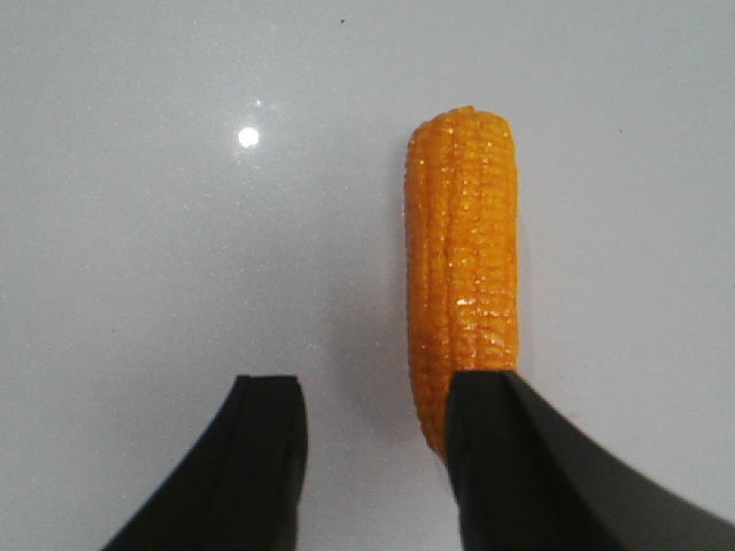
From where the picture was taken, pixel [435, 60] is about 276 millimetres away.
The segment joining pixel [227, 519] and pixel [641, 167] has a length of 244 millimetres.
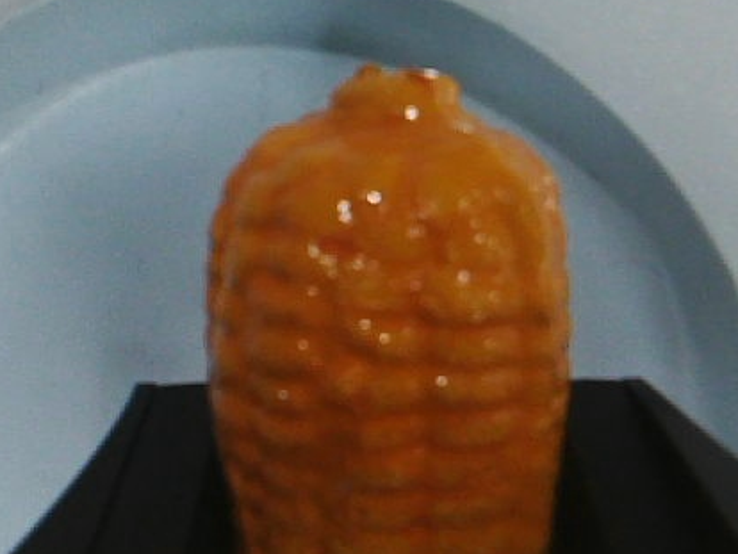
From where the picture was taken, pixel [16, 123] is about 175 millimetres away.
The segment joining pixel [184, 471] and pixel [266, 207] has a length of 29 millimetres.
